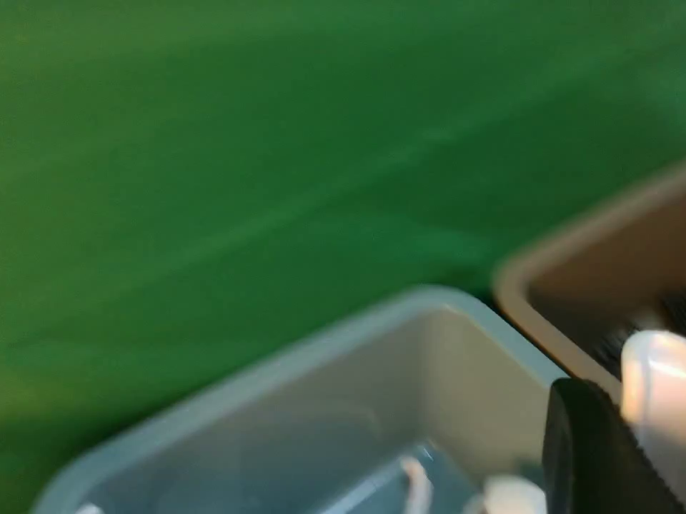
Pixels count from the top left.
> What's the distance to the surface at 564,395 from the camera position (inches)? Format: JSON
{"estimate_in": 4.2}
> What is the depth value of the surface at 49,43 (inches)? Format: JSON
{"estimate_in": 7.2}
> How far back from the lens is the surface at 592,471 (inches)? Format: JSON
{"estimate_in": 3.4}
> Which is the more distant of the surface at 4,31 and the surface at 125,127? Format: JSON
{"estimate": "surface at 125,127"}
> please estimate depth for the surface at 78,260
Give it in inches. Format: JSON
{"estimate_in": 8.9}
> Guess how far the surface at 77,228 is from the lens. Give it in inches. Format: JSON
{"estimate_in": 8.5}
